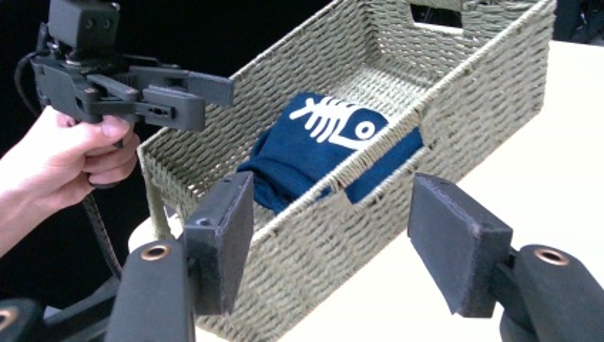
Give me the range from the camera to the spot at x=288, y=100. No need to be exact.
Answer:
47 cm.
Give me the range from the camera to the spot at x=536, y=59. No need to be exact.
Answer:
28 cm.
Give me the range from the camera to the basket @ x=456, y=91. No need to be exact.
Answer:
25 cm.
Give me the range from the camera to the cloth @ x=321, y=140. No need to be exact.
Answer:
36 cm.
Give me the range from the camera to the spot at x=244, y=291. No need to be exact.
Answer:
23 cm.
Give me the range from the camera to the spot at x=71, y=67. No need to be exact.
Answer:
23 cm.
